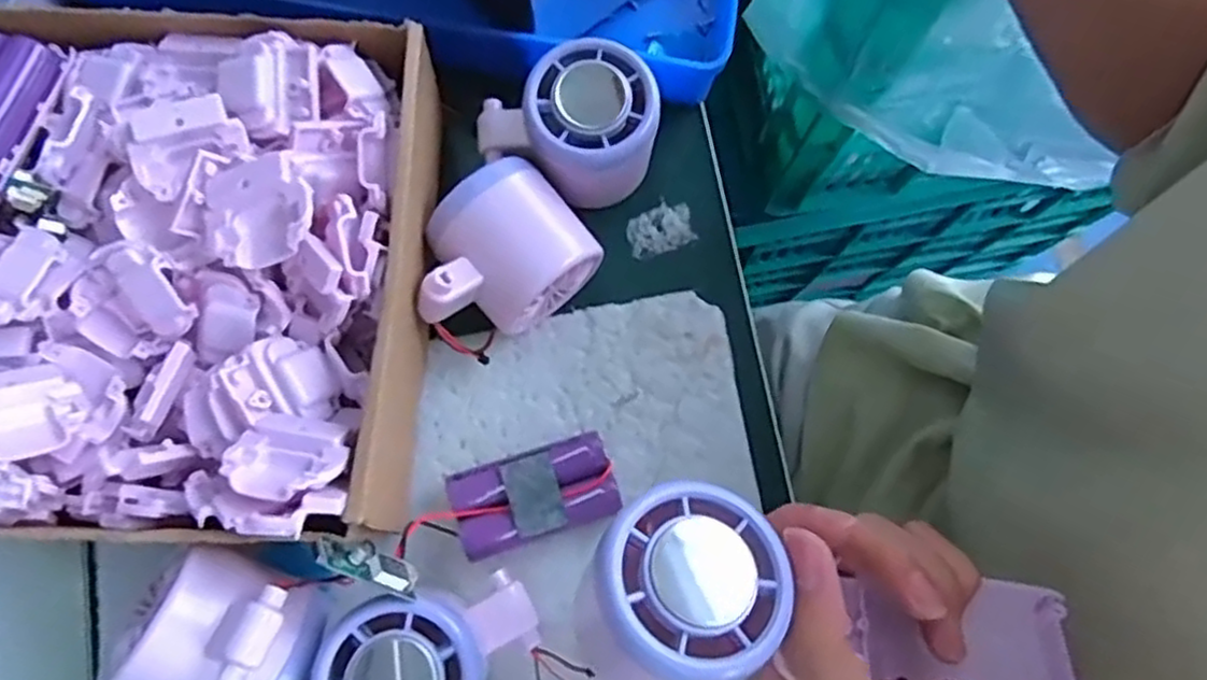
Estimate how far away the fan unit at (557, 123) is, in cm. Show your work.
Edges: (476, 123), (660, 123)
True size: about 8.0 cm
Size in the image = 660 - 476 = 184 px
Focal length: about 760 px
Distance from the camera = focal length * true size / size in the image = 760 * 8.0 / 184 = 33.0 cm
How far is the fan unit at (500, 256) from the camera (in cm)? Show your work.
Edges: (423, 320), (565, 202)
True size: about 7.7 cm
Size in the image = sqrt((565 - 423)^2 + (320 - 202)^2) = 185 px
Distance from the camera = focal length * true size / size in the image = 760 * 7.7 / 185 = 31.6 cm
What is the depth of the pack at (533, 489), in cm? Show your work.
Edges: (458, 530), (615, 478)
True size: about 6.8 cm
Size in the image = sqrt((615 - 458)^2 + (530 - 478)^2) = 165 px
Distance from the camera = focal length * true size / size in the image = 760 * 6.8 / 165 = 31.3 cm
